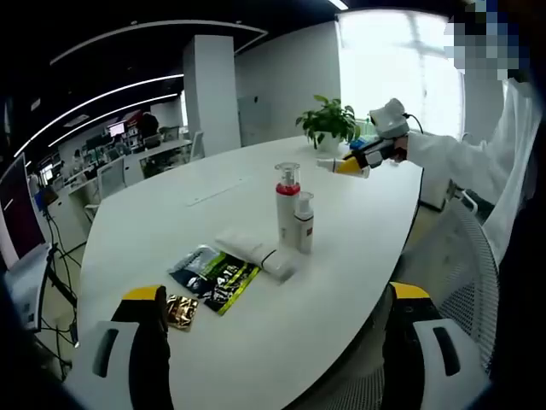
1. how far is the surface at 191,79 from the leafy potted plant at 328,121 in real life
approximately 273.2 cm
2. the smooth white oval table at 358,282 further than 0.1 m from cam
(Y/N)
Y
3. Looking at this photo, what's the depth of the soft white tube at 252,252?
approximately 33.1 cm
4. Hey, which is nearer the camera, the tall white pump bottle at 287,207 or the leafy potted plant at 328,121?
the tall white pump bottle
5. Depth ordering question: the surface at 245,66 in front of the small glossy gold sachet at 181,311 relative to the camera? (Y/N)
N
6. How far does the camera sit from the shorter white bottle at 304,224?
approximately 31.5 cm
